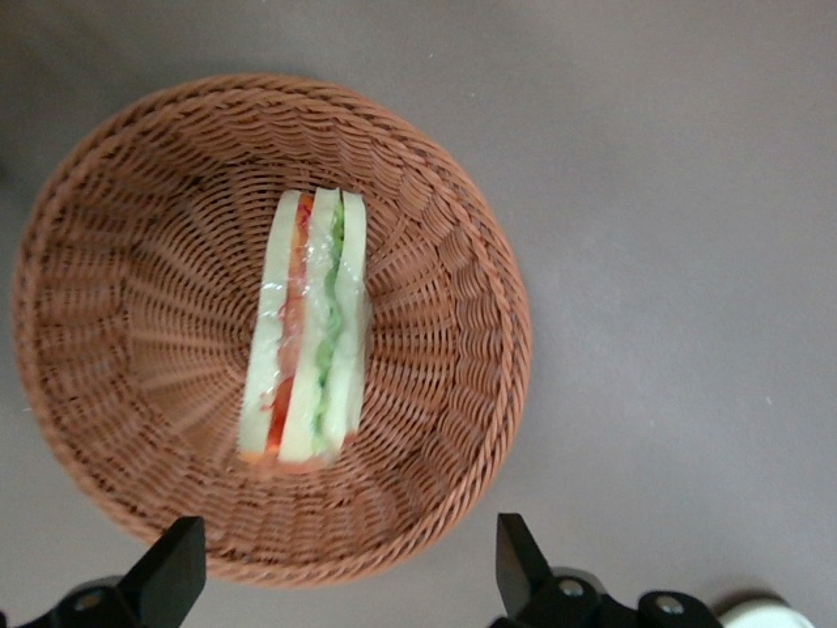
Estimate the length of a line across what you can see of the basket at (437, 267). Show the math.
Real size: about 28.4 cm
Edge pixels: (35, 210), (509, 447)
Size in pixels = sqrt((509 - 35)^2 + (447 - 210)^2) = 530 px
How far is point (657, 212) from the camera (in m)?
0.309
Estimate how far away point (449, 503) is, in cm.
28.7
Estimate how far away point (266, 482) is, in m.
0.339
